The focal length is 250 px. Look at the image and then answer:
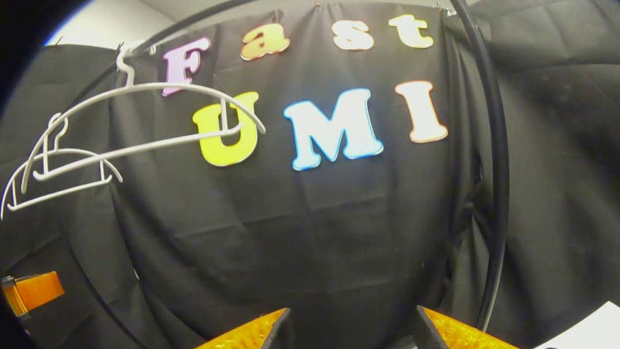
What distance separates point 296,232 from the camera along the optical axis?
86.8 cm

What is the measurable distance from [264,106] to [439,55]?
795mm

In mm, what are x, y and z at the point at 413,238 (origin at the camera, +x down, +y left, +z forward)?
(260, -376, 817)

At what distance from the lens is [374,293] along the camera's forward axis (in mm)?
819

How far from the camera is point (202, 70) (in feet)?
3.207

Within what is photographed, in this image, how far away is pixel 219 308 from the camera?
857mm

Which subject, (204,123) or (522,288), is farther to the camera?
(204,123)

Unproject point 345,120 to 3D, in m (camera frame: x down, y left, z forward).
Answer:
(-0.227, -0.123, 0.890)

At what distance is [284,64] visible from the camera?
3.125 ft

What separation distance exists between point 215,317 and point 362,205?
0.837 metres

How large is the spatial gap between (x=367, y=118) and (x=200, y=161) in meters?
0.671

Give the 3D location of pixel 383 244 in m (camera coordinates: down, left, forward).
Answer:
(0.285, -0.263, 0.831)

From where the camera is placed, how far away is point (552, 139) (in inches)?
18.14

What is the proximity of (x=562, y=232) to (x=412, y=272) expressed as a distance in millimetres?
588

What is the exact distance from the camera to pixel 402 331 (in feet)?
2.773

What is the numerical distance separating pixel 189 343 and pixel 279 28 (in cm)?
173.2

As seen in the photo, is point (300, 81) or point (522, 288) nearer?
point (522, 288)

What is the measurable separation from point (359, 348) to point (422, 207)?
755mm

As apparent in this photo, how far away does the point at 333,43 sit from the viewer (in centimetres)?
93.7

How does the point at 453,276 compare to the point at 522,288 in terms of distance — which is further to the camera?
the point at 453,276

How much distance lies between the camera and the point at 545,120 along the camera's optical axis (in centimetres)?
48.0
